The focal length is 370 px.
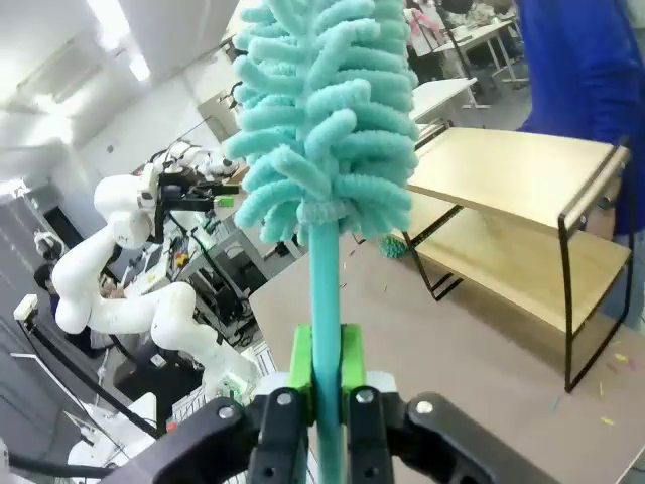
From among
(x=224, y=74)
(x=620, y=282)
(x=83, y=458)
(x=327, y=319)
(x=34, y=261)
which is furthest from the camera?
(x=224, y=74)

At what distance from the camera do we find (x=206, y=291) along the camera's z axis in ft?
9.244

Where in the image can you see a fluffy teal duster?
(328,121)

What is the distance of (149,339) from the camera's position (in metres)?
2.498

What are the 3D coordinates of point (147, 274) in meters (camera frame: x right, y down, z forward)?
(-1.336, 0.187, 2.578)

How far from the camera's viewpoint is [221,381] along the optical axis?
1.092 meters

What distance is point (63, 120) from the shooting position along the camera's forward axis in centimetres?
336.7

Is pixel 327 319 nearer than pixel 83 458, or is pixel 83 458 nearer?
pixel 327 319

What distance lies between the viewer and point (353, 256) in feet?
3.828

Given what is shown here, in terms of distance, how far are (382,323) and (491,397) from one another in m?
0.348

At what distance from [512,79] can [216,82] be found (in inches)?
175.93

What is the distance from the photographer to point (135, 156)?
5.238 meters

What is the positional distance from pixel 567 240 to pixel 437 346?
44.3 cm

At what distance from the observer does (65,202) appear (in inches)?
196.16

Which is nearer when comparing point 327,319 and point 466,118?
point 327,319

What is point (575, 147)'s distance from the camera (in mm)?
414

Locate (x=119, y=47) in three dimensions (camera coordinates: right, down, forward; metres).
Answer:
(-1.931, -1.932, 2.721)

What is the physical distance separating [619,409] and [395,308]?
1.889ft
